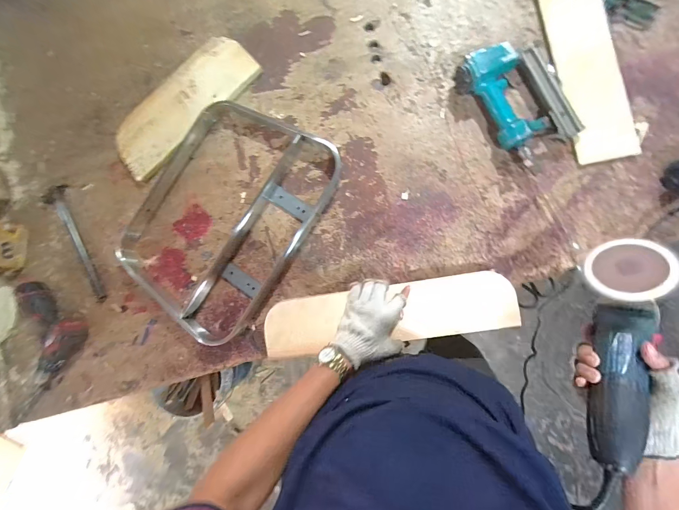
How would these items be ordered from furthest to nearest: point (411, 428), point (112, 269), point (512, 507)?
point (112, 269) → point (411, 428) → point (512, 507)

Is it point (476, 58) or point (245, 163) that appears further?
point (245, 163)

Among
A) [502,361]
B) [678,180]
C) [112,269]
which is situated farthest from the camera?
[502,361]

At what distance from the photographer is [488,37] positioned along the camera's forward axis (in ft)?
2.075

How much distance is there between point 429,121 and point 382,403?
21.10 inches

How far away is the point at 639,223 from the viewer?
1.853 ft

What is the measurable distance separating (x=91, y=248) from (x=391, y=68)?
0.770m

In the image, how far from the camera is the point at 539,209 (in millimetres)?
593

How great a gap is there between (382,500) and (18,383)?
2.887 ft

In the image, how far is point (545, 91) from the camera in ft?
1.901

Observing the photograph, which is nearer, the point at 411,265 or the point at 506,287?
the point at 506,287

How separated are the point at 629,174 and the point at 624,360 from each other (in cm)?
37.9

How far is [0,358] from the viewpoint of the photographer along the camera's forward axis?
2.367ft

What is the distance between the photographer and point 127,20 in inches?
28.23

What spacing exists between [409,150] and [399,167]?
1.63 inches

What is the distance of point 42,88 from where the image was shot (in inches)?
28.68

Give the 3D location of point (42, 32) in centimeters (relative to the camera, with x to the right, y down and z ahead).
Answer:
(-65.7, -49.2, 69.4)

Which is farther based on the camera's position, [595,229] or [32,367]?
[32,367]

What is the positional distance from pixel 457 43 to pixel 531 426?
1.287 metres

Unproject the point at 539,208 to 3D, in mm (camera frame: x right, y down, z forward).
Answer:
(379, -89, 593)

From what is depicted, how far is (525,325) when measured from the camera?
1260 millimetres

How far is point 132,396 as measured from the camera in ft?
4.618

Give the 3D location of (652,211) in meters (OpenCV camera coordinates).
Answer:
(0.557, -0.077, 0.558)
